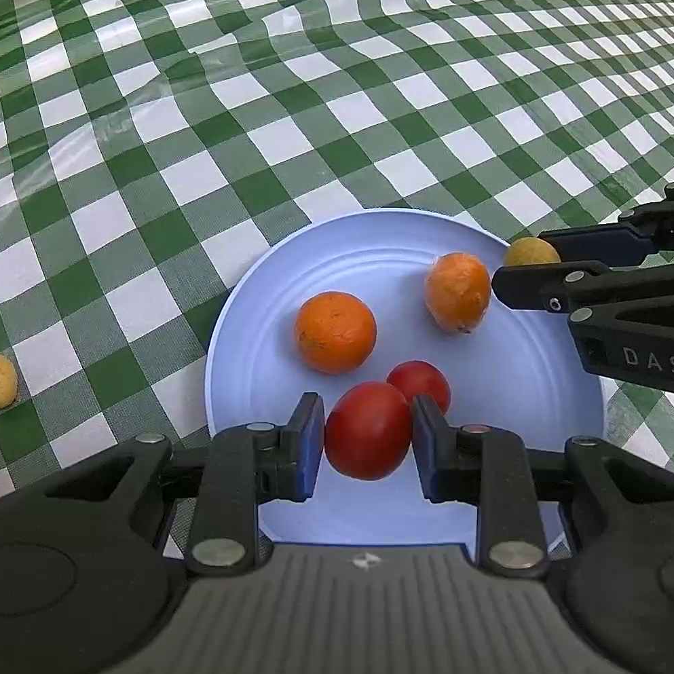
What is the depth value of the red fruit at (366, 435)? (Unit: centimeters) 14cm
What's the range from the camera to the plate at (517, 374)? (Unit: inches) 11in
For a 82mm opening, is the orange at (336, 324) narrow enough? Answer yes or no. yes
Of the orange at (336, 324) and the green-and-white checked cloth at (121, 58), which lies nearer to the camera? the orange
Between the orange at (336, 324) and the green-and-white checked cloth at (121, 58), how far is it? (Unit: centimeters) 28cm
